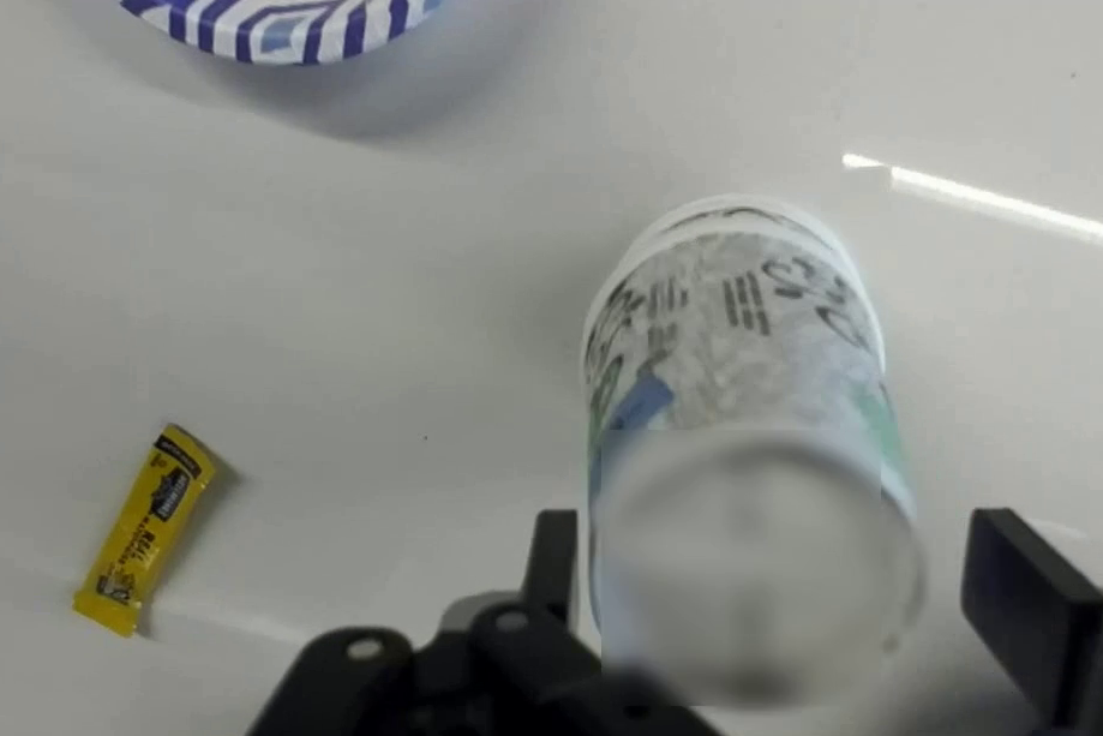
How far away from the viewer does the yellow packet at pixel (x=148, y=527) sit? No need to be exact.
Roughly 36 centimeters.
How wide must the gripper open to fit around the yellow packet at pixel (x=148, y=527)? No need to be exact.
Roughly 3 centimeters.
